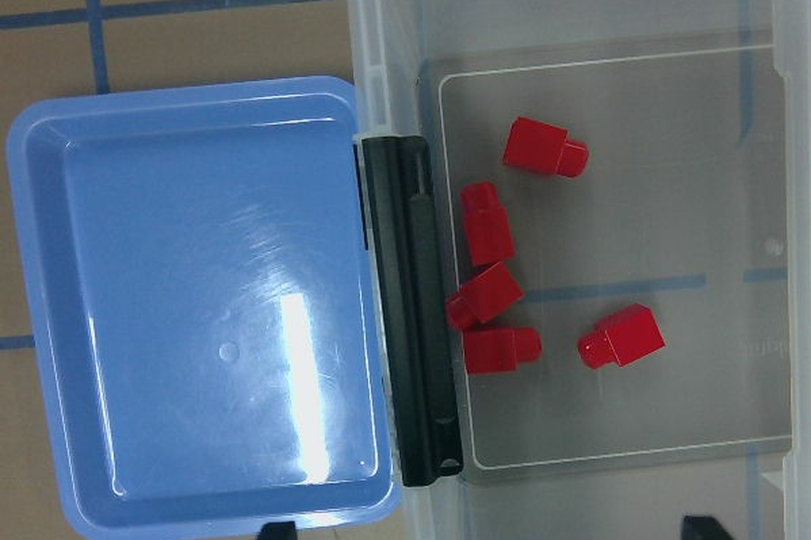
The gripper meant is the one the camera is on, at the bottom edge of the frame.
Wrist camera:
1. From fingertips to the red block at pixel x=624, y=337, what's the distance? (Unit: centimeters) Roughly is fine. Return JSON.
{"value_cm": 33}
